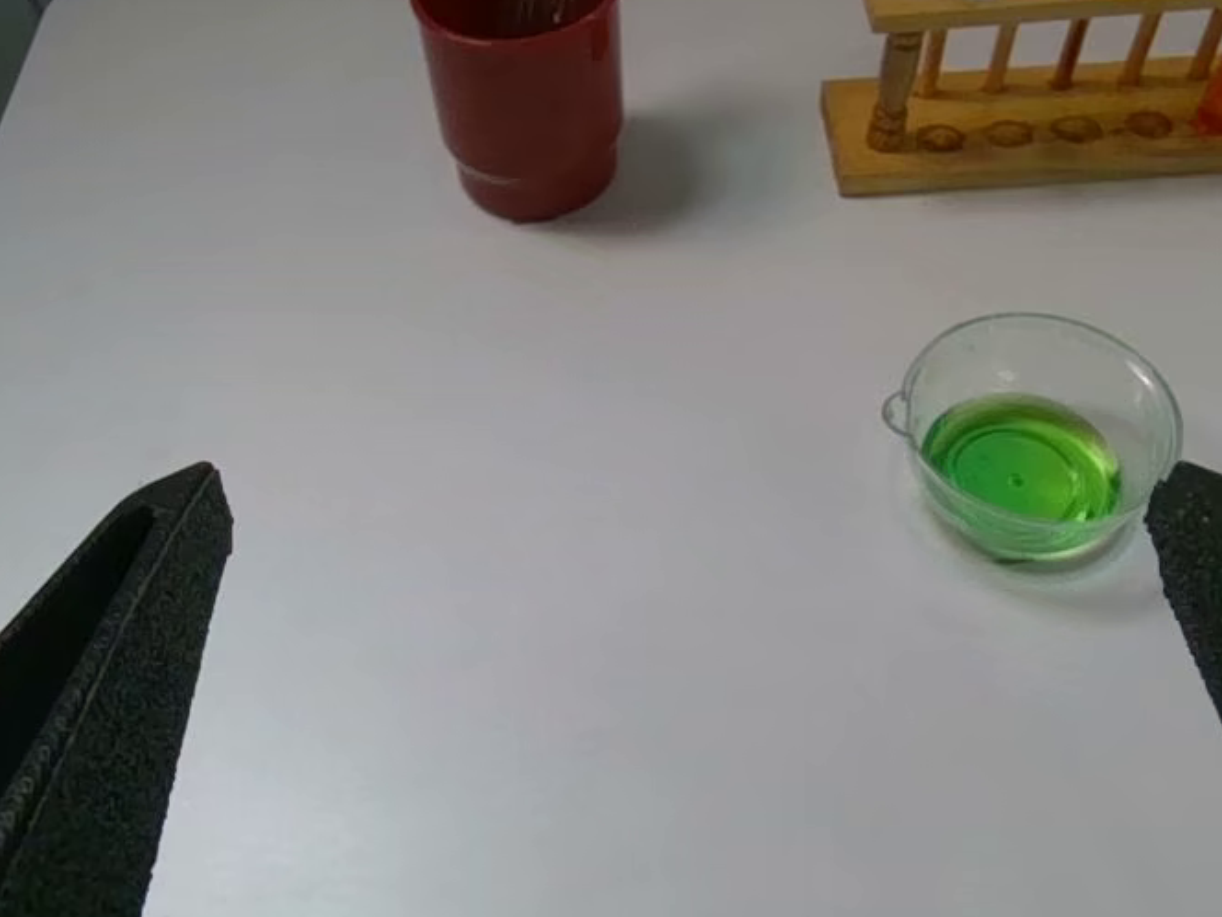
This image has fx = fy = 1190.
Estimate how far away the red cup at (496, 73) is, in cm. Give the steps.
Actual span ≈ 7.3 cm
Edge pixels: (429, 73), (619, 73)
Span in the image = 619 - 429 = 190 px
Distance from the camera = focal length · actual span / span in the image = 1190 · 7.3 / 190 = 45.7 cm
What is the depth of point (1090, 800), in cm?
35.6
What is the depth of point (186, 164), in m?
0.541
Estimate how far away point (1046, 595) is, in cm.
39.4
